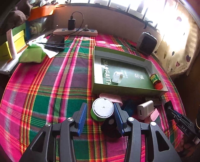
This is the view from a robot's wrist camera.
In this photo, of the spot at pixel <83, 78> and the power strip @ <76, 31>, the one closer to the camera is the spot at pixel <83, 78>.
Checking the spot at pixel <134, 48> against the white tape roll @ <116, 76>, the farther from the camera turns out to be the spot at pixel <134, 48>.
Of the spot at pixel <122, 36> and the box @ <125, 91>, nearest the camera position is the box @ <125, 91>.
The camera is separated from the spot at pixel <93, 89> by 5.6 inches.
